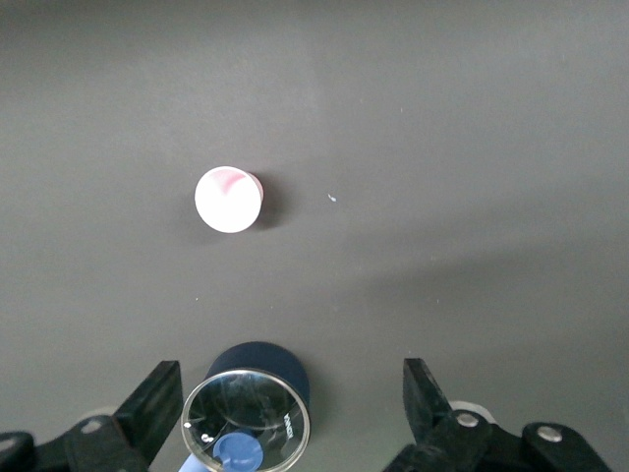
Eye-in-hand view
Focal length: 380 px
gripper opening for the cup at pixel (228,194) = 8.0 centimeters
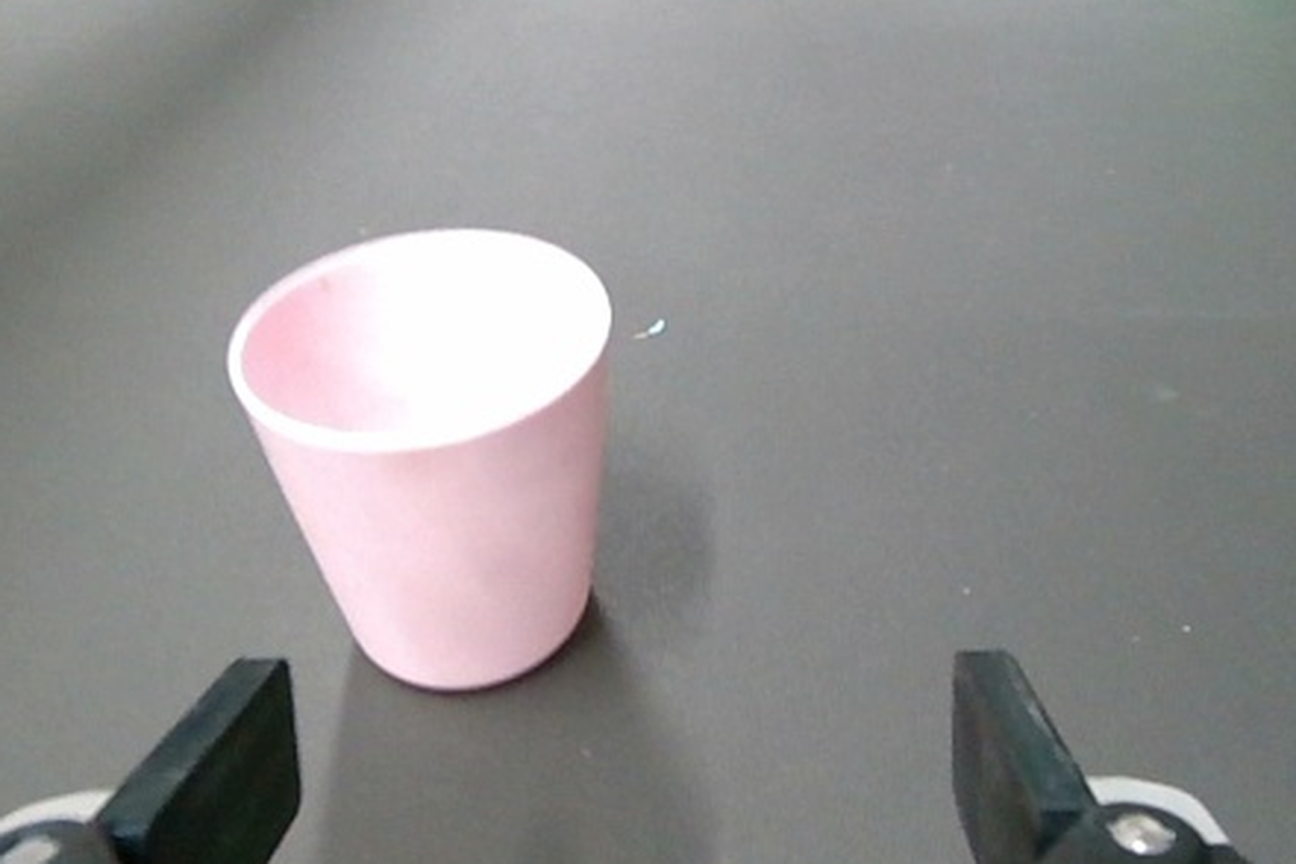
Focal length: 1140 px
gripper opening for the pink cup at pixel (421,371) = 6.7 centimeters
